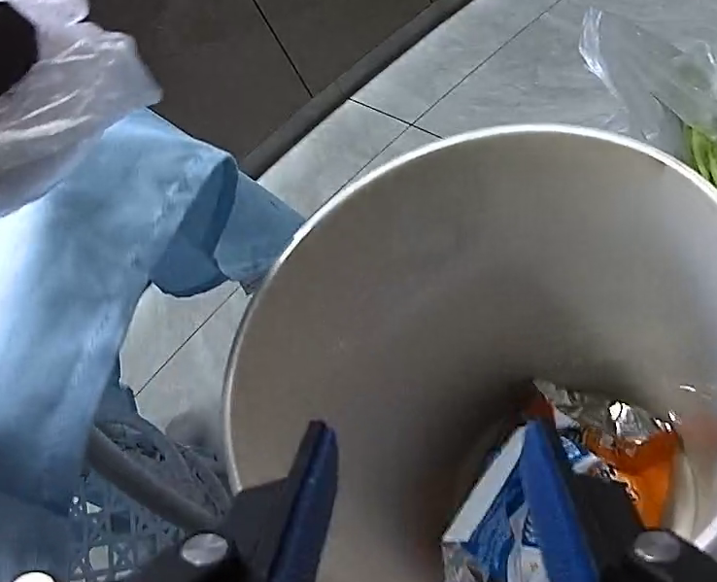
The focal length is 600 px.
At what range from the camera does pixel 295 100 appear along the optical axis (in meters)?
1.11

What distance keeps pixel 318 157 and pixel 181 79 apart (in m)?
0.30

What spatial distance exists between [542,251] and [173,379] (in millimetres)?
819

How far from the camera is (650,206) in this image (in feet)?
0.70

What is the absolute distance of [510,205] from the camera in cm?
26.4

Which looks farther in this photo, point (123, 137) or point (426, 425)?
point (426, 425)

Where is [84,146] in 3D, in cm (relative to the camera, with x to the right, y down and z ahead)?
(-4.7, -2.4, 9.1)

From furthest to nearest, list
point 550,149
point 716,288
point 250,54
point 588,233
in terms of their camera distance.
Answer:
point 250,54 > point 588,233 > point 550,149 > point 716,288

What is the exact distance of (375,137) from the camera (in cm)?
106.4

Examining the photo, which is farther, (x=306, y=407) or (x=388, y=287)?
(x=388, y=287)

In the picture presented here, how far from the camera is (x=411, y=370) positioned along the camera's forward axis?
1.068 ft

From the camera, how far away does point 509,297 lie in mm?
317

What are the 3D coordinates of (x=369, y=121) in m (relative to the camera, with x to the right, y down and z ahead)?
(0.017, -0.319, 1.102)

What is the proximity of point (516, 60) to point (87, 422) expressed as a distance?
41.99 inches

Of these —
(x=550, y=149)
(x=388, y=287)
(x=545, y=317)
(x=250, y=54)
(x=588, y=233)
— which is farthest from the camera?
(x=250, y=54)

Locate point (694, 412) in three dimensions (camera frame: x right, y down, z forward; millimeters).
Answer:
(177, 66, 278)

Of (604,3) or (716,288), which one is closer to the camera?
(716,288)

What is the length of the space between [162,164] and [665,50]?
698mm

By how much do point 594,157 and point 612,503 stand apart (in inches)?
6.68

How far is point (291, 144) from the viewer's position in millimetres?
1156

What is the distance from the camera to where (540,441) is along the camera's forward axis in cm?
10.5

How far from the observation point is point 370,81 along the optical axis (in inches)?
46.64

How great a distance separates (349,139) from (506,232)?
2.827 ft
